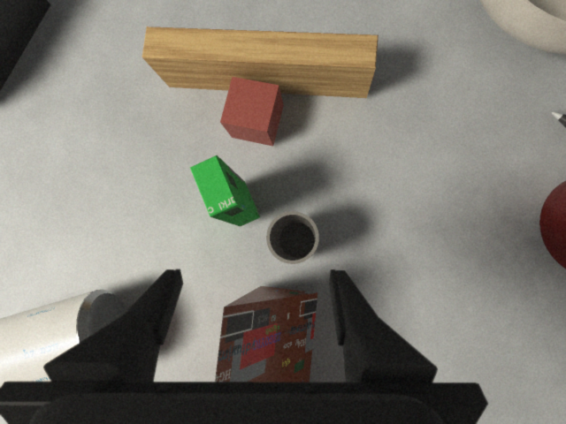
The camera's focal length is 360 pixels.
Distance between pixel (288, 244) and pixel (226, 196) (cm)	9.1 centimeters
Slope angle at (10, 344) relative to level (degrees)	21°
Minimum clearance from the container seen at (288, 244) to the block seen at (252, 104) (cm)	6.6 centimeters
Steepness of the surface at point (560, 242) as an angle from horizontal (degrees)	89°
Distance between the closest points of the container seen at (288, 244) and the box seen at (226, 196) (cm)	1.9 centimeters
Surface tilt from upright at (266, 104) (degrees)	90°
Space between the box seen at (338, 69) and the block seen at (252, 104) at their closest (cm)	0.5 centimeters
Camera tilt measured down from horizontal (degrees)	81°
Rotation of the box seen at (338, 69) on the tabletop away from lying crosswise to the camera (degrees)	6°
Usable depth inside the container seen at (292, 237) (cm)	4.9 centimeters
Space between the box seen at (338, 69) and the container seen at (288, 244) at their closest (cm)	10.9 centimeters
